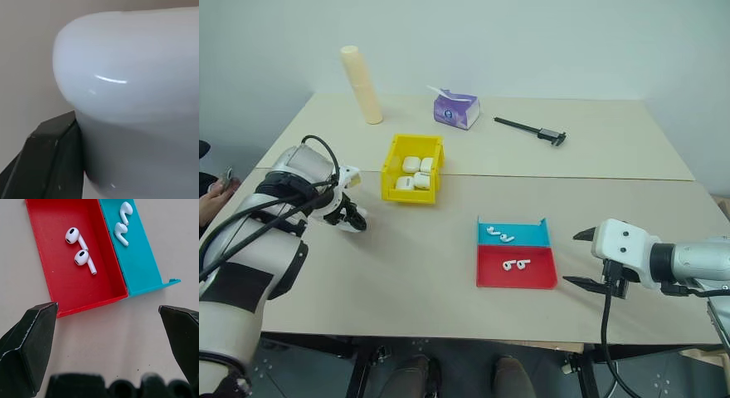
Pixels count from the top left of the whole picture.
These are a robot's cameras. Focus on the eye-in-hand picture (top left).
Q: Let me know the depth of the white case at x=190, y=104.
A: ~0.073 m
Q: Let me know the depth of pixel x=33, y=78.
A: ~0.094 m
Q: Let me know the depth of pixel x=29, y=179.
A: ~0.072 m
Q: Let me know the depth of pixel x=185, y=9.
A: ~0.080 m
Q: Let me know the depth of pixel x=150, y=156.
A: ~0.084 m
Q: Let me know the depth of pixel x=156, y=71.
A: ~0.073 m
